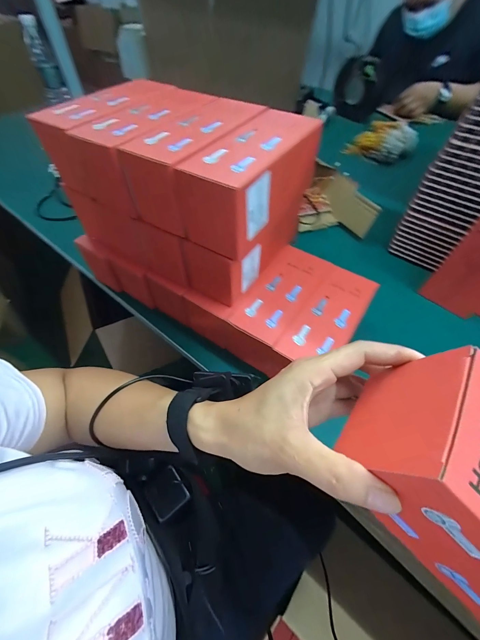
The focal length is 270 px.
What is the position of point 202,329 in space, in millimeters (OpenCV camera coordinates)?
(-60, 14, 430)

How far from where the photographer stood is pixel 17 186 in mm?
667

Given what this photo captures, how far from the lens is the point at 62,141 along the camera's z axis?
1.034 ft

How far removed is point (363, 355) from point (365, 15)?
914mm

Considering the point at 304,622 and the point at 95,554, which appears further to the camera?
the point at 304,622

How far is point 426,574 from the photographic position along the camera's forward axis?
0.483 meters

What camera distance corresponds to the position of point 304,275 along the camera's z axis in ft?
1.353

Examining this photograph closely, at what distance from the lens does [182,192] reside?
280 mm

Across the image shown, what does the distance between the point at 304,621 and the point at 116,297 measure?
66.7 centimetres

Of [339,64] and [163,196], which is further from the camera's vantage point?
[339,64]

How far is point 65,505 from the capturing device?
181mm

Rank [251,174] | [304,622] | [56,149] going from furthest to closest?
[304,622]
[56,149]
[251,174]

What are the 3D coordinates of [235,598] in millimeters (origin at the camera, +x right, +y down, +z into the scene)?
(-8, 444, 433)

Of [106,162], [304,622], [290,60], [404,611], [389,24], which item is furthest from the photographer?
[389,24]

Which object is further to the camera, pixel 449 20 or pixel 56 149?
pixel 449 20

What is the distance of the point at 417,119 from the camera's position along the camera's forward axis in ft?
2.780

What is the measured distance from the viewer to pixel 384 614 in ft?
1.774

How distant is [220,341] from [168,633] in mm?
327

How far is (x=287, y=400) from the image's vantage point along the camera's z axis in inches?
7.09

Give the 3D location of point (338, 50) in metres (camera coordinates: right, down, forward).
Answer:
(0.242, -0.662, 0.665)

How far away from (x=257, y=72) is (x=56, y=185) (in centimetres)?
71.4

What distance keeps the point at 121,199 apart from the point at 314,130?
245 mm

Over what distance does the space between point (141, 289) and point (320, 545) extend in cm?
58.4
